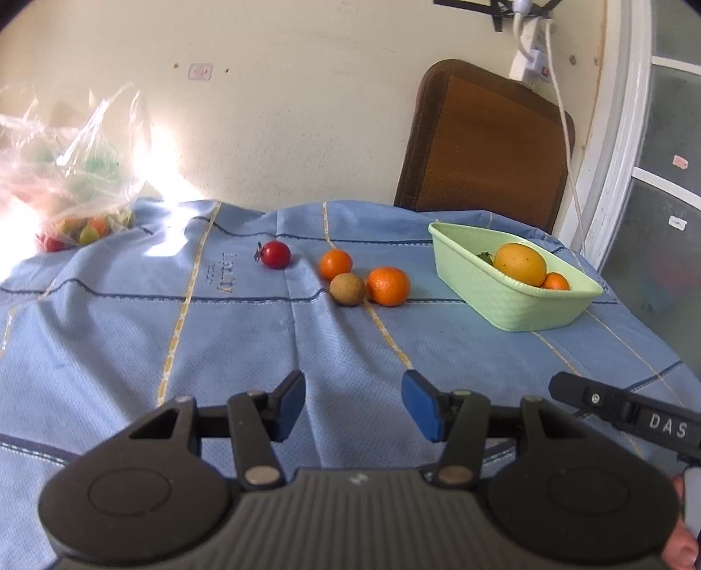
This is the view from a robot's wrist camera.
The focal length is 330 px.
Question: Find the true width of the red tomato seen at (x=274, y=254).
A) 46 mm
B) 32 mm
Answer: B

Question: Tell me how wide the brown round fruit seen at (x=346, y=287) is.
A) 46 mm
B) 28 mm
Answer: B

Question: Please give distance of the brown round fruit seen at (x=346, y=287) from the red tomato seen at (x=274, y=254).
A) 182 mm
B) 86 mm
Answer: B

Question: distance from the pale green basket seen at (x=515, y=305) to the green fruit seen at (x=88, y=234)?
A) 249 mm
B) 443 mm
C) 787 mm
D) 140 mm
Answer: B

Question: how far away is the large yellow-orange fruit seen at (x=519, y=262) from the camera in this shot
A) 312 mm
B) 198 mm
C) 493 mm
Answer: A

